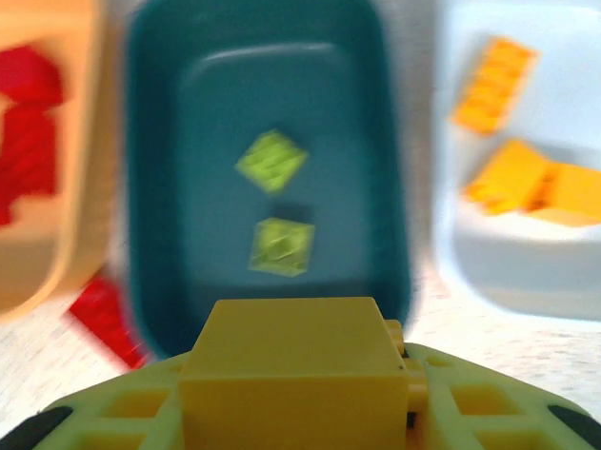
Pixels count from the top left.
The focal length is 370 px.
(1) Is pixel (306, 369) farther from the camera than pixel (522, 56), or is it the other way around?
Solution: pixel (522, 56)
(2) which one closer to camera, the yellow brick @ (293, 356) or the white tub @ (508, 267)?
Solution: the yellow brick
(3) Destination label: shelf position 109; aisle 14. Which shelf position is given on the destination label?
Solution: Shelf position 109
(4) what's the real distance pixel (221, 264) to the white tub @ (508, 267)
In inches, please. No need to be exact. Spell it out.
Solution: eight inches
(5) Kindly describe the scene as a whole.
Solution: Three containers stand side by side on a pale, speckled surface: an orange one with red bricks, a dark teal one with two light green bricks, and a white one with orange bricks. A red brick lies outside the containers at the lower left. Part of a yellowish gripper is visible at the bottom edge.
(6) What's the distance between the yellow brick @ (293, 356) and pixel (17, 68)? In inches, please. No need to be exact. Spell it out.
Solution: twelve inches
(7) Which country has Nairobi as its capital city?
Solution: Kenya
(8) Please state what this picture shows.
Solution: The picture shows a gripper above a speckled surface with three containers holding small red, green and orange bricks.
